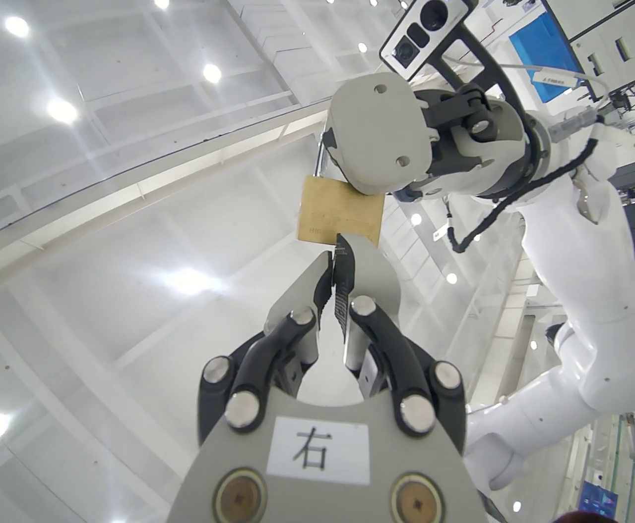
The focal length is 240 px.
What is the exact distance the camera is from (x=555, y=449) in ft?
11.981

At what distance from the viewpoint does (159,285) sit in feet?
9.810

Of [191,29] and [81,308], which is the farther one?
[191,29]

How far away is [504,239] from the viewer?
6.185 meters

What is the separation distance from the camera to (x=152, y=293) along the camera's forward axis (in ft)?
9.606

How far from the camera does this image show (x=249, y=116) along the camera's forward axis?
4004mm

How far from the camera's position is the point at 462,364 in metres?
5.052

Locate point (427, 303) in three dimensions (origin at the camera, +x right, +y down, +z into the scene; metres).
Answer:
(2.215, 1.161, 4.989)

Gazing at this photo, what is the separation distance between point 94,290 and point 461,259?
6664 millimetres

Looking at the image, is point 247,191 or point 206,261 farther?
point 247,191

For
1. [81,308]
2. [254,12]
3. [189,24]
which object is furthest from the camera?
[254,12]

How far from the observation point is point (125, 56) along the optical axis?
316.0 centimetres

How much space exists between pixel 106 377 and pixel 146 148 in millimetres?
2950

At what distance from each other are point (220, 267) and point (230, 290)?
0.386 m

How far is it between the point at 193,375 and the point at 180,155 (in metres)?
2.866

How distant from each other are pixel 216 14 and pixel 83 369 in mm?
5983

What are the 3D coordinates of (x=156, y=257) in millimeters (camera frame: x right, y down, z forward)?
(-2208, 126, 3031)

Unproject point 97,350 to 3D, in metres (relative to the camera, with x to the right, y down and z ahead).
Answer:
(-2.626, 1.201, 2.521)

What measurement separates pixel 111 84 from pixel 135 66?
0.494m

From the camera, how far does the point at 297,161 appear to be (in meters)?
4.485

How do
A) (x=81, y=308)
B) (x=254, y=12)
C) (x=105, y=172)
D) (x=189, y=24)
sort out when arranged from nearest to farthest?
(x=81, y=308)
(x=105, y=172)
(x=189, y=24)
(x=254, y=12)

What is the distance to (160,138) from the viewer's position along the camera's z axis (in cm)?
323.6
